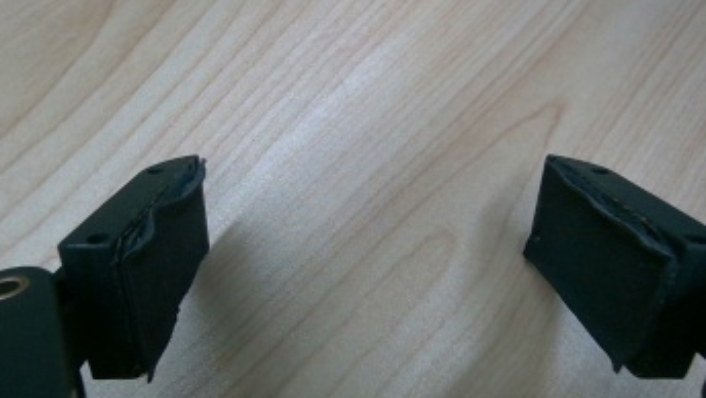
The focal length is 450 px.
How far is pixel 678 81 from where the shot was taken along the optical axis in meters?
0.12

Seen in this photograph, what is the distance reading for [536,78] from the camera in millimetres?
124

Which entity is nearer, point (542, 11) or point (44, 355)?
point (44, 355)

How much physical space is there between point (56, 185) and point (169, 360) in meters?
0.06

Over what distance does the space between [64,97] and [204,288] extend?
0.230 ft

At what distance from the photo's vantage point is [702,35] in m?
0.13

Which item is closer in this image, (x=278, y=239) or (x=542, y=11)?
(x=278, y=239)

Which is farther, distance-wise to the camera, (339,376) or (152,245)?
(339,376)

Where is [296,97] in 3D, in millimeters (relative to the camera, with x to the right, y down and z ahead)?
(-15, -28, 121)

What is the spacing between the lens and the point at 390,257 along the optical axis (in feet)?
0.34

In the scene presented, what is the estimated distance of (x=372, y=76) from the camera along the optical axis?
4.87 inches

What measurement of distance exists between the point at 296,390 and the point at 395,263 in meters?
0.04

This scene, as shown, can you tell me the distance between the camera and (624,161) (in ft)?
0.37

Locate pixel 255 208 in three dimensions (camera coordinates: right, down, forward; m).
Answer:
(-0.024, 0.002, 0.109)

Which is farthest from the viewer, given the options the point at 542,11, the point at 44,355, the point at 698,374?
the point at 542,11

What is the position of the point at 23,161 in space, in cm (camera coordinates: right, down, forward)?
(-8.6, -1.0, 11.3)

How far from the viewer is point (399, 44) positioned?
0.13 m

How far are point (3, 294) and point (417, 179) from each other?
85 millimetres

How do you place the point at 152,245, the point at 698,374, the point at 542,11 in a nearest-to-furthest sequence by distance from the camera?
1. the point at 152,245
2. the point at 698,374
3. the point at 542,11

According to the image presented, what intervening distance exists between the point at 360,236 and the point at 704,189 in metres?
0.09

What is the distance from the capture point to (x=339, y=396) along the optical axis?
0.09m

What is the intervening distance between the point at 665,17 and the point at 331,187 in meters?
0.11

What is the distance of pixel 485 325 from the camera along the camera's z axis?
99mm
